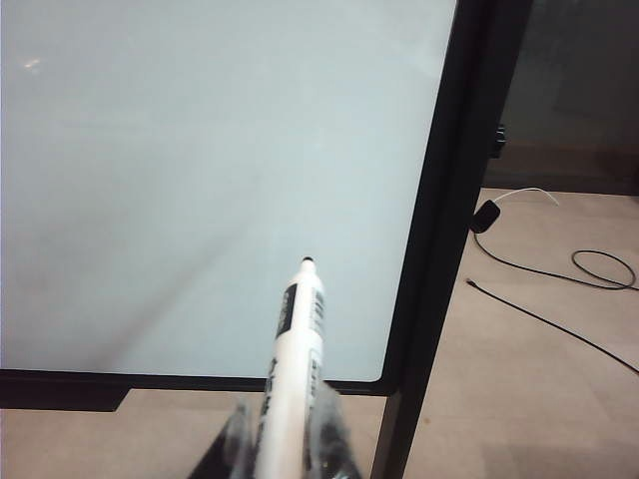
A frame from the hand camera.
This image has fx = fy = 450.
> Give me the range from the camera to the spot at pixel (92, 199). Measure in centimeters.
29.8 centimetres
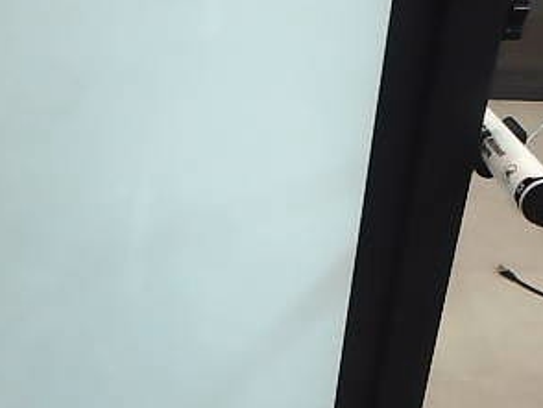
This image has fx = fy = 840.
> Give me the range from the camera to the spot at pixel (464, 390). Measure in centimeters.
140.3 centimetres
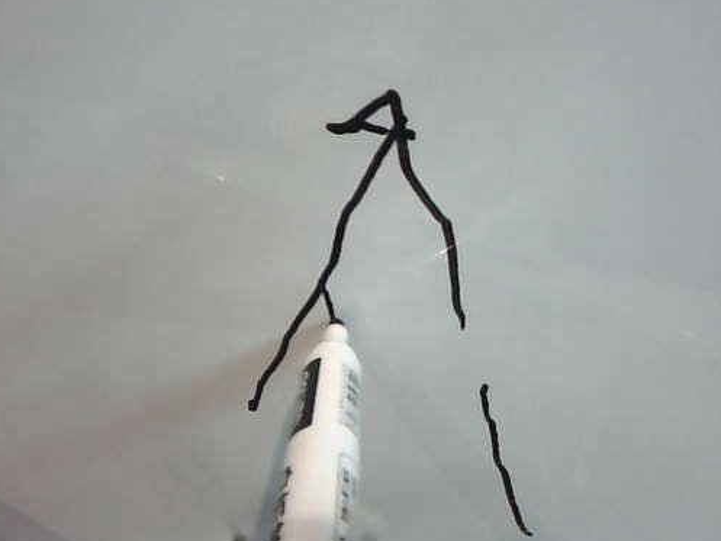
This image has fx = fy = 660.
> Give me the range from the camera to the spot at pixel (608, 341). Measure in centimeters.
15.8 centimetres
